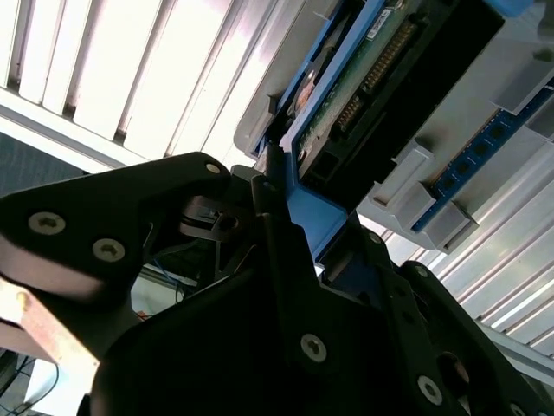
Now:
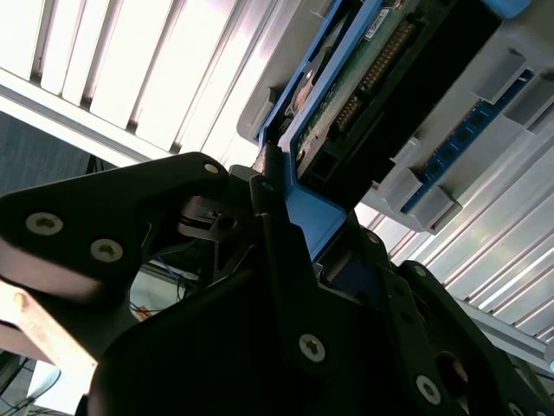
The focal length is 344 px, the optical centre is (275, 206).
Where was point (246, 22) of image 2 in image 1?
[244, 21]
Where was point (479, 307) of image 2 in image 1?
[492, 326]
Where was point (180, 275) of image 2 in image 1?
[178, 280]
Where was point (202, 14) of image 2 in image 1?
[194, 15]
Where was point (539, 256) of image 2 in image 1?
out of view
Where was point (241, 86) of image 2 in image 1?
[238, 93]
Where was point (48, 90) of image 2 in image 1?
[28, 99]
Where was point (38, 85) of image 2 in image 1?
[16, 93]
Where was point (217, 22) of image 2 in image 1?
[211, 24]
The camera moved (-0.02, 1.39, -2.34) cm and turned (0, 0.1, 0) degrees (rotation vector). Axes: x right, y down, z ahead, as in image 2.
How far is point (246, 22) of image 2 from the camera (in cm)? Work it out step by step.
Match in image 1: (244, 21)
Lens distortion: small
Corrected for the turn = (244, 21) rotated by (0, -0.1, 0) degrees = (243, 21)
Parallax in x = 243 - 246 = -3 px, too small to triangulate
Depth by eye ~ 24.8 cm
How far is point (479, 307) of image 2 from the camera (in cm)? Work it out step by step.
Match in image 1: (492, 326)
Lens distortion: small
Corrected for the turn = (492, 326) rotated by (0, -0.1, 0) degrees = (491, 326)
Parallax in y = 326 - 307 = 19 px
Pixels from centre = 326 - 206 = 120 px
Depth = (focal length * move down - pixels from centre * move ahead) / parallax = (344 * 1.39 - 120 * (-2.34)) / 19 = (478.16 - (-280.8)) / 19 = 758.96 / 19 = 39.9 cm
